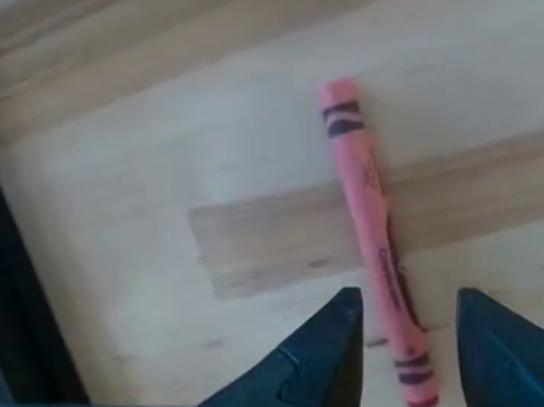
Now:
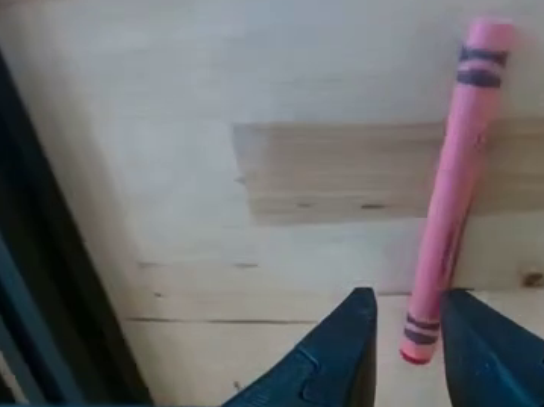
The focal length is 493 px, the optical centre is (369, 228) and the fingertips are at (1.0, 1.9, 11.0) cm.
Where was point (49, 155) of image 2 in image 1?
[35, 262]
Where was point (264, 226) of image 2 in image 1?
[228, 300]
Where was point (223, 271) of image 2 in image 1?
[195, 353]
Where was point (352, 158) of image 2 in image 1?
[289, 222]
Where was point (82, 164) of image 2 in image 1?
[63, 268]
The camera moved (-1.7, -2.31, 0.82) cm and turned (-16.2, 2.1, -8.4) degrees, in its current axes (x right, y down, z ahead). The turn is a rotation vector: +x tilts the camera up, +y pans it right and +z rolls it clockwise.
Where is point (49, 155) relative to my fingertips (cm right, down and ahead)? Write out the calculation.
Same point in image 1: (35, 262)
Lens distortion: small
With the camera's turn undone = (35, 262) rotated by (16.2, -2.1, 8.4) degrees = (4, 66)
Shift in y = 66 - 155 = -89 px
Pixels from centre = 66 - 228 = -162 px
Depth = (focal length × move down - pixels from centre × move ahead) / shift = (493 × (-2.31) - (-162) × 0.82) / (-89) = (-1138.83 - (-132.84)) / (-89) = -1005.99 / (-89) = 11.3 cm
Right of the camera = (x - centre x) × depth / focal length = (49 - 369) × 11.3 / 493 = -7.3 cm
Down from the camera = (y - centre y) × depth / focal length = (155 - 228) × 11.3 / 493 = -1.7 cm
Offset = (right, down, depth) - fingertips = (-7.3, -1.7, 11.3) - (1.0, 1.9, 11.0) = (-8.3, -3.6, 0.3) cm
If I closed now, would that point be between the fingertips? no
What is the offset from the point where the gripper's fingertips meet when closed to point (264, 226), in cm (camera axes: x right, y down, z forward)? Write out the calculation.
Same point in image 1: (228, 300)
Lens distortion: small
With the camera's turn undone = (228, 300) rotated by (16.2, -2.1, 8.4) degrees = (209, 137)
Shift in y = 137 - 226 = -89 px
Pixels from centre = 137 - 228 = -91 px
Depth = (focal length × move down - pixels from centre × move ahead) / shift = (493 × (-2.31) - (-91) × 0.82) / (-89) = (-1138.83 - (-74.62)) / (-89) = -1064.21 / (-89) = 12.0 cm
Right of the camera = (x - centre x) × depth / focal length = (264 - 369) × 12.0 / 493 = -2.6 cm
Down from the camera = (y - centre y) × depth / focal length = (226 - 228) × 12.0 / 493 = 0.0 cm
Offset = (right, down, depth) - fingertips = (-2.6, 0.0, 12.0) - (1.0, 1.9, 11.0) = (-3.6, -1.9, 1.0) cm
If I closed now, would that point be between the fingertips? no
